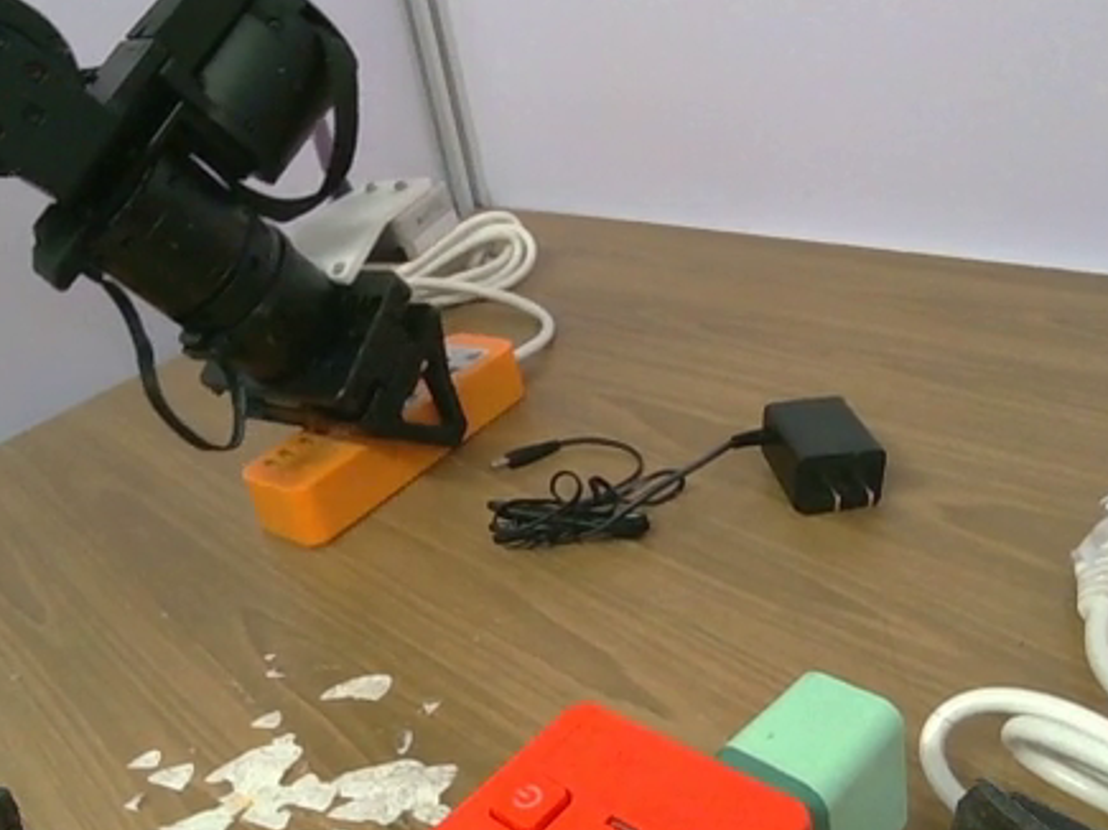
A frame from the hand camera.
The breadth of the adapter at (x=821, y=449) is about 48 millimeters.
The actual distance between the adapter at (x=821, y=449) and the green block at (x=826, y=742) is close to 200 millimeters.
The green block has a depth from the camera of 209 millimeters.
